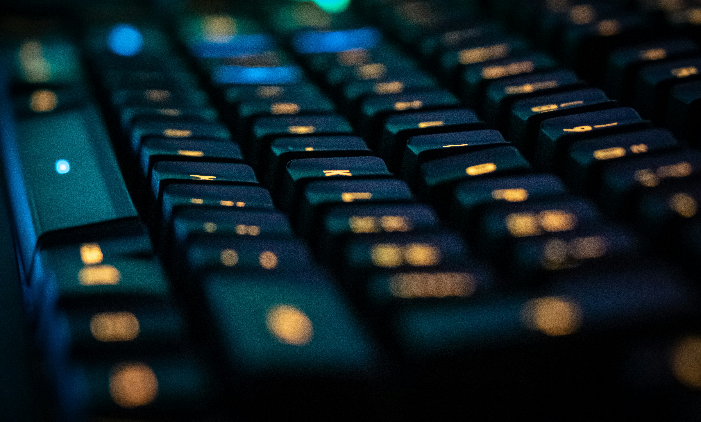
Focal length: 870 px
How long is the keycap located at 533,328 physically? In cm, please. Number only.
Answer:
3.4
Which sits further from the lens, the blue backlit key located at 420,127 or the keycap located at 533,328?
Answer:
blue backlit key
